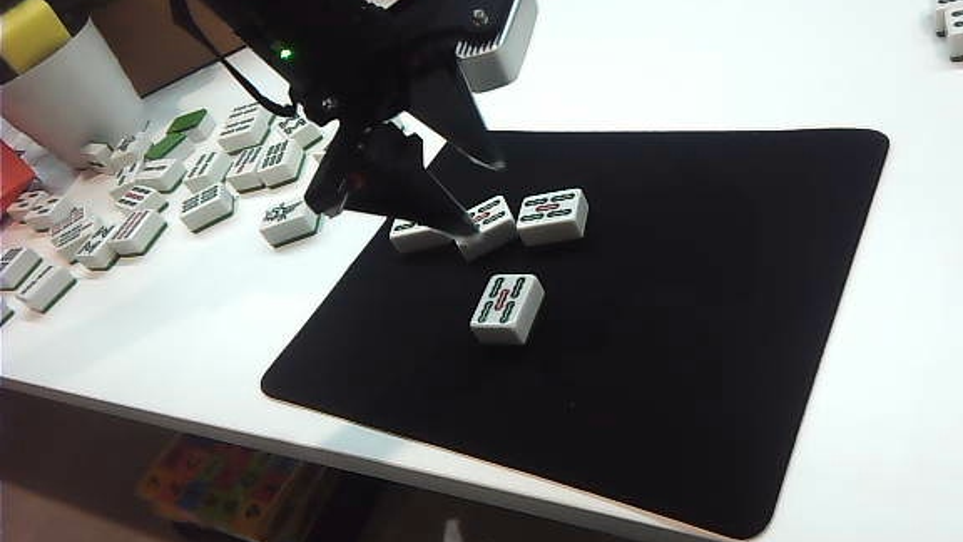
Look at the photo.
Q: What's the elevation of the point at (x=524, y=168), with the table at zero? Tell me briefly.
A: Its height is 0.0 in.
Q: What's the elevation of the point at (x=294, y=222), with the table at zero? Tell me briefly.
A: It's 0.7 in up.
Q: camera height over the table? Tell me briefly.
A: It's 13.3 in up.
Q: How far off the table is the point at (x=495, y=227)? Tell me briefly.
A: It's 0.8 in up.
